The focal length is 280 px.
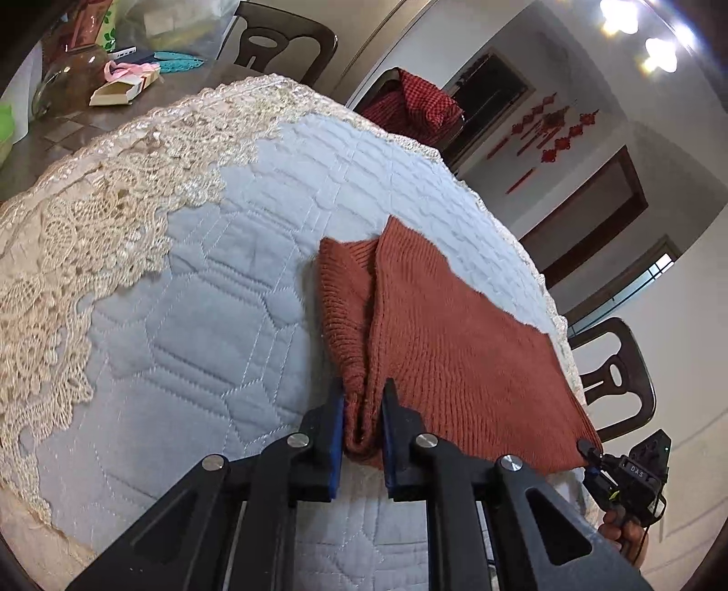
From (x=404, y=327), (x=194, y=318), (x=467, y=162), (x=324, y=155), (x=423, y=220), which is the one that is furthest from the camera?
(x=467, y=162)

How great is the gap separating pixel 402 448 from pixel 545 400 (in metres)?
0.24

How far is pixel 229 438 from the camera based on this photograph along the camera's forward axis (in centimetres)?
9.9

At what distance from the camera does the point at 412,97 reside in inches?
31.29

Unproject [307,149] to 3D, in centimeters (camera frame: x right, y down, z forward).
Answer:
(-5.7, -18.0, 26.7)

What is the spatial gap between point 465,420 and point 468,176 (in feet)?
11.64

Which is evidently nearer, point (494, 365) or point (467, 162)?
point (494, 365)

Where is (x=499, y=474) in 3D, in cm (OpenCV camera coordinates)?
(3.8, 4.4, 6.0)

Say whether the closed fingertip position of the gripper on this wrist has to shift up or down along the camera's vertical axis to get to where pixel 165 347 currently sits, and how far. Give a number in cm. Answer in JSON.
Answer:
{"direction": "up", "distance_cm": 2.0}

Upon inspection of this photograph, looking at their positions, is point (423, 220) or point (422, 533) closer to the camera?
point (422, 533)

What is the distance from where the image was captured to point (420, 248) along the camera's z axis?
243 millimetres

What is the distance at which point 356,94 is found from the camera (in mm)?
856

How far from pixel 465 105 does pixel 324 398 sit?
389.2 cm

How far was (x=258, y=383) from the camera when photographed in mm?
120

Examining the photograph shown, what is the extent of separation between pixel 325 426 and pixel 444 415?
90 mm

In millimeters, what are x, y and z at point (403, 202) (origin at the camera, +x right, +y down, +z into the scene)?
(55, -137, 324)

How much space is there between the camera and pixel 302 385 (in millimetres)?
133

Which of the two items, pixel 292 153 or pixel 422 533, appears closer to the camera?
pixel 422 533

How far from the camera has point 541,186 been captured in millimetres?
1901

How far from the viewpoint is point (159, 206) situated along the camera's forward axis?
0.435 ft

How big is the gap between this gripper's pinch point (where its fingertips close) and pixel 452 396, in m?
0.07

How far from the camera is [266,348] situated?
13.2 centimetres

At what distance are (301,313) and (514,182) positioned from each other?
2.89 m

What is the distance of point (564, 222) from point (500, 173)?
86.1 cm

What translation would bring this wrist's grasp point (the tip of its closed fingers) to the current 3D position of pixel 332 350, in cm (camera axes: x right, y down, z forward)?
(-1.3, -1.6, 0.7)

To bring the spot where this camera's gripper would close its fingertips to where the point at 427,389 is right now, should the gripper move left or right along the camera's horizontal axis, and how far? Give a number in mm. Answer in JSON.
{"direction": "right", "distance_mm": 38}

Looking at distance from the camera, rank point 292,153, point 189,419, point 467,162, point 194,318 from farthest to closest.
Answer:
1. point 467,162
2. point 292,153
3. point 194,318
4. point 189,419
